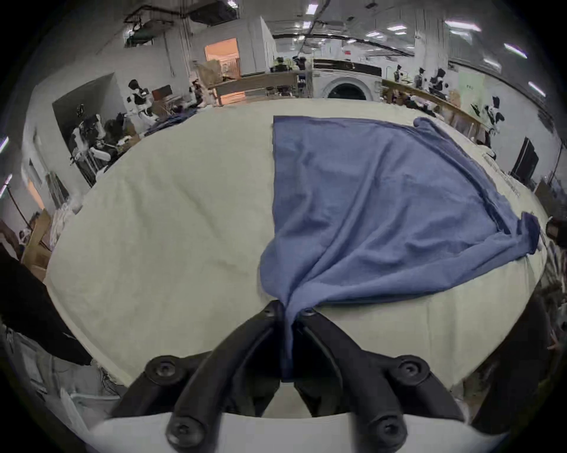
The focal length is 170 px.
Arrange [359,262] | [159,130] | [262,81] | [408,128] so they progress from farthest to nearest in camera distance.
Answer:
1. [262,81]
2. [159,130]
3. [408,128]
4. [359,262]

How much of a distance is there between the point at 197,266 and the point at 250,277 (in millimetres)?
60

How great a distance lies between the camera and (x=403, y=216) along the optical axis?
6.93 inches

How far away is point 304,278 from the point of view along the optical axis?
0.129m

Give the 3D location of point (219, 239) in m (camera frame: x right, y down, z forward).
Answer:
(-0.071, 0.014, 0.179)

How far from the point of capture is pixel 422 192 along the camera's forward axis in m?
0.192

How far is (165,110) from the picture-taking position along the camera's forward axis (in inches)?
107.33

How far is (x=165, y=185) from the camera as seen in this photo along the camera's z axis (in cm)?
26.0

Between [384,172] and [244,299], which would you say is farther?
[384,172]

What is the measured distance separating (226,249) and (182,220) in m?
0.088

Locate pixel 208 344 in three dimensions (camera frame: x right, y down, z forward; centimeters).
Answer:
(-6.6, 10.3, 11.5)

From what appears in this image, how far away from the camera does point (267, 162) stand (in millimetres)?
264

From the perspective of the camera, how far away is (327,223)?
159 mm

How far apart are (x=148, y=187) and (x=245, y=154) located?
0.214 m

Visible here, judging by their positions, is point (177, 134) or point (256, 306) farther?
point (177, 134)

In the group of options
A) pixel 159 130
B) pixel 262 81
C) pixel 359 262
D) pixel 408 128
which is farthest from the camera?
pixel 262 81

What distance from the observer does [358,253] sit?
13.3 centimetres

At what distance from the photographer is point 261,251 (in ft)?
0.553

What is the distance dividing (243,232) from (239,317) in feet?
0.298

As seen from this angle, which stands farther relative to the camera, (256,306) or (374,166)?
(374,166)

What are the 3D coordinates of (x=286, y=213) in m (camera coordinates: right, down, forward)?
(0.002, -0.015, 0.192)

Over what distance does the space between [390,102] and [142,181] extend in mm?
1791

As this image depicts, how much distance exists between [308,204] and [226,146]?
0.836 feet
